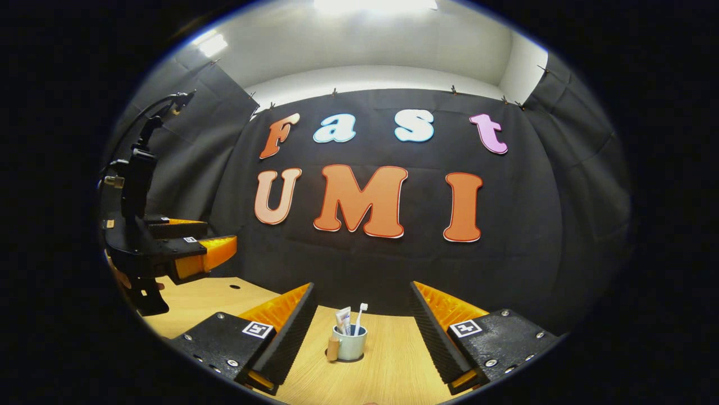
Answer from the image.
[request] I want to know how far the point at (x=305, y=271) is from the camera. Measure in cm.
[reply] Its depth is about 70.0 centimetres.
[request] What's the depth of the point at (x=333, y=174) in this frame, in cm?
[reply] I'd say 75.5 centimetres.
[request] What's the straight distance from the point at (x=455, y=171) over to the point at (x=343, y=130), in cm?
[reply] Somewhere around 56.9 centimetres.
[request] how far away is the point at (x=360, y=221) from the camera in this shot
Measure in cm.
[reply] Roughly 68.0 centimetres from the viewpoint.
